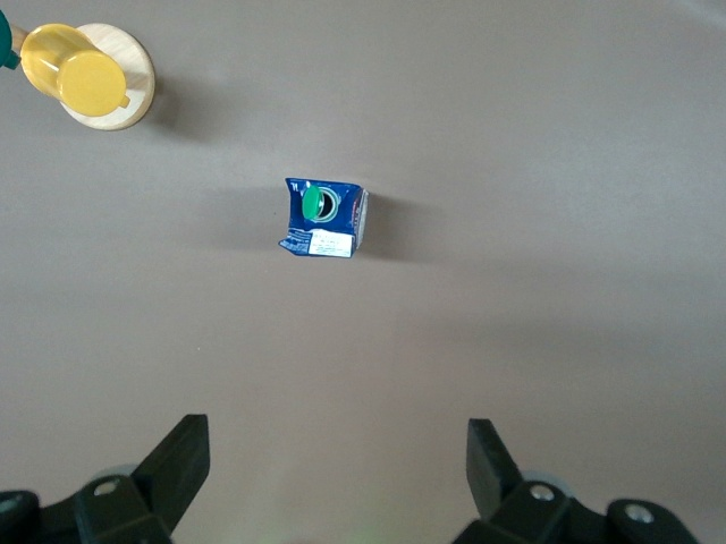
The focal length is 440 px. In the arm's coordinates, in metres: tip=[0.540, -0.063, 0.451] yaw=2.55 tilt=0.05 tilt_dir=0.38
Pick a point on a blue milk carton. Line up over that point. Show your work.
Blue milk carton: pixel (329, 210)
Going straight down, the gripper lands at: (368, 279)
Gap right in the image ≈ -0.029 m
Gap up in the image ≈ 0.092 m
Image right, in the arm's axes = (cos(yaw), sin(yaw)) = (cos(2.55), sin(2.55)) = (-0.830, 0.558)
Image up, in the arm's axes = (-sin(yaw), cos(yaw)) = (-0.558, -0.830)
Move = gap right × image right + gap up × image up = -0.029 × (-0.830, 0.558) + 0.092 × (-0.558, -0.830) = (-0.027, -0.093) m
Goal = tip + move = (0.540, -0.063) + (-0.027, -0.093) = (0.513, -0.156) m
Distance to move = √((-0.027)² + (-0.093)²) = 0.097 m
Already lined up (within 0.02 m)? 0.097 ≥ 0.02, so no
